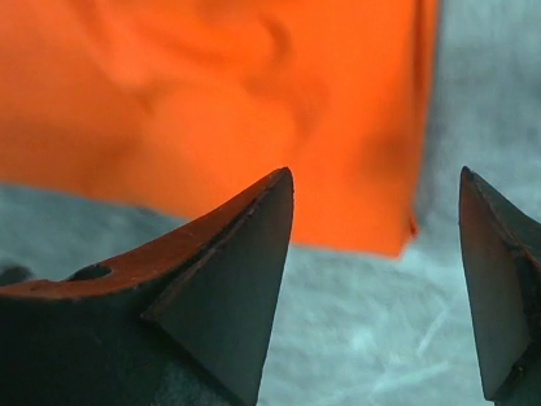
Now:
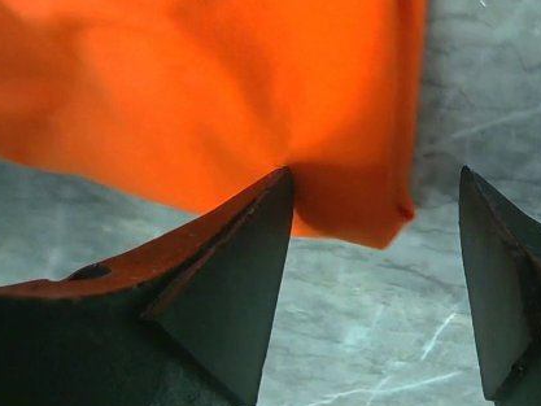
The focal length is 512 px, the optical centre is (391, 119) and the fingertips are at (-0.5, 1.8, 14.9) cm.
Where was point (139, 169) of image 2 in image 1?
[196, 198]
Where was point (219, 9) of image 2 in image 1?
[281, 82]
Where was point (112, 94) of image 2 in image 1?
[182, 138]
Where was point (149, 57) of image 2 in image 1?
[218, 111]
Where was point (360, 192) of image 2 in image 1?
[377, 213]
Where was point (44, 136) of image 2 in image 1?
[111, 172]
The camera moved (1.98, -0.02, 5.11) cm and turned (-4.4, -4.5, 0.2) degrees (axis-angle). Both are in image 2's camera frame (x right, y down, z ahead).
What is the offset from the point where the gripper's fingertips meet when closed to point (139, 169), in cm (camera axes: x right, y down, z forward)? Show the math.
Same point in image 1: (196, 198)
Lens distortion: small
Corrected for the turn = (196, 198) rotated by (4.4, 4.5, -0.2) degrees = (242, 157)
Parallax in x = 242 − 139 = 103 px
Pixels from centre = 242 − 391 = -149 px
Depth = (focal length × move right − pixels from centre × move ahead) ÷ parallax = (512 × 1.98 − (-149) × 5.11) ÷ 103 = (1013.76 − (-761.39)) ÷ 103 = 1775.15 ÷ 103 = 17.2 cm
Right of the camera = (x − centre x) × depth ÷ focal length = (139 − 391) × 17.2 ÷ 512 = -8.5 cm
Down from the camera = (y − centre y) × depth ÷ focal length = (169 − 119) × 17.2 ÷ 512 = 1.7 cm
Offset = (right, down, depth) − fingertips = (-8.5, 1.7, 17.2) − (-0.5, 1.8, 14.9) = (-8.0, -0.1, 2.3) cm
Is that point where the fingertips would close? no
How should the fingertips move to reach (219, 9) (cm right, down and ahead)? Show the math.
Same point in image 1: (281, 82)
Lens distortion: small
Corrected for the turn = (281, 82) rotated by (4.4, 4.5, -0.2) degrees = (322, 43)
Parallax in x = 322 − 219 = 103 px
Pixels from centre = 322 − 391 = -69 px
Depth = (focal length × move right − pixels from centre × move ahead) ÷ parallax = (512 × 1.98 − (-69) × 5.11) ÷ 103 = (1013.76 − (-352.59)) ÷ 103 = 1366.35 ÷ 103 = 13.3 cm
Right of the camera = (x − centre x) × depth ÷ focal length = (219 − 391) × 13.3 ÷ 512 = -4.5 cm
Down from the camera = (y − centre y) × depth ÷ focal length = (9 − 119) × 13.3 ÷ 512 = -2.9 cm
Offset = (right, down, depth) − fingertips = (-4.5, -2.9, 13.3) − (-0.5, 1.8, 14.9) = (-4.0, -4.7, -1.6) cm
Is that point where the fingertips would close? no
